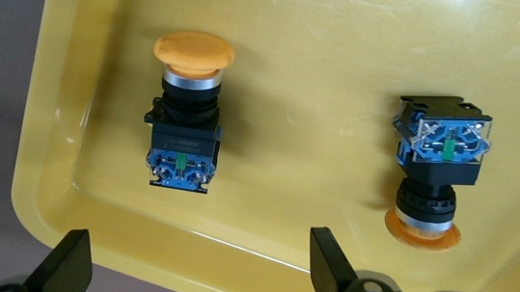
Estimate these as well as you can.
The true length of the yellow button at (196, 54), not its pixel size, is 4 centimeters.
The camera sees the yellow button at (196, 54) at a depth of 17 centimeters.
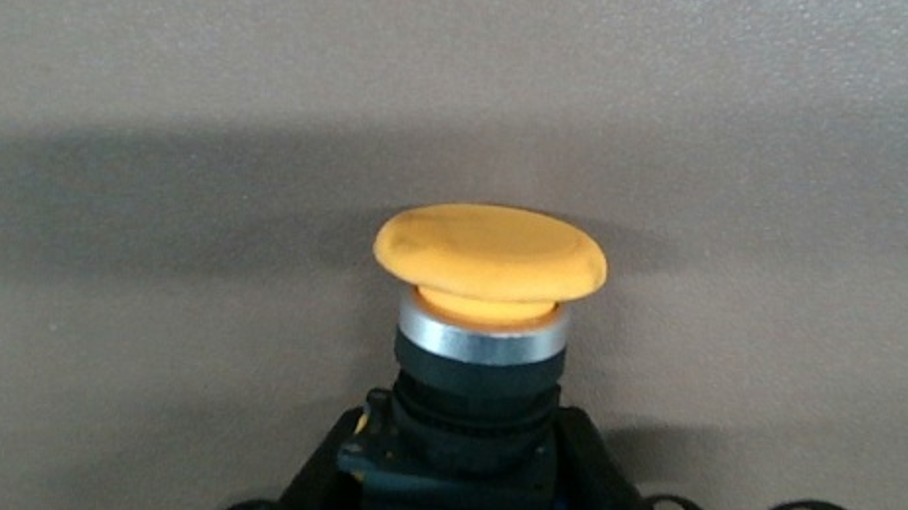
The camera sees the yellow button at a depth of 12 centimeters.
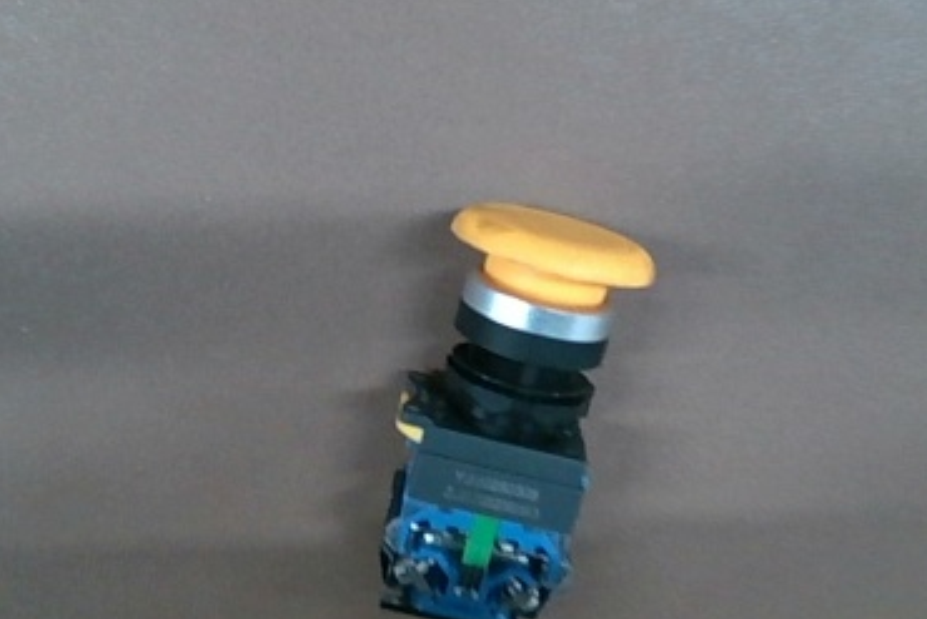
The camera sees the yellow-capped button at a depth of 17 centimeters.
